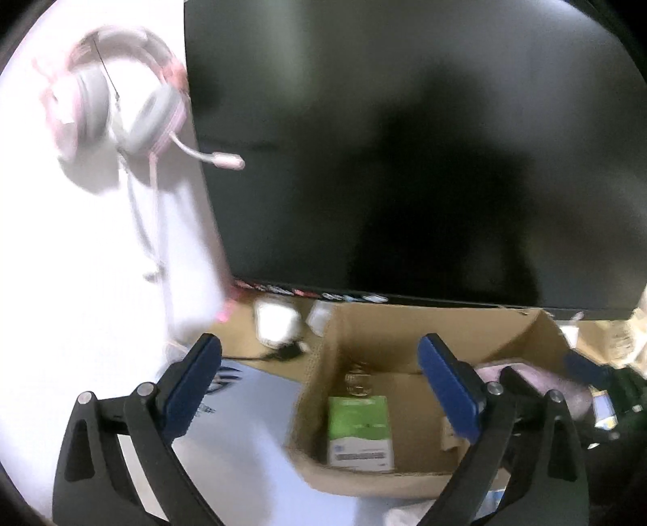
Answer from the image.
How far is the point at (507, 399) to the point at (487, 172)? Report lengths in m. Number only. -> 0.161
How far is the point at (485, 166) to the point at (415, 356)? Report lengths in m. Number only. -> 0.199
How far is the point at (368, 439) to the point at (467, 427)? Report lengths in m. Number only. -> 0.123
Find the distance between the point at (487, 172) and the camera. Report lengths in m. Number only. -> 0.149
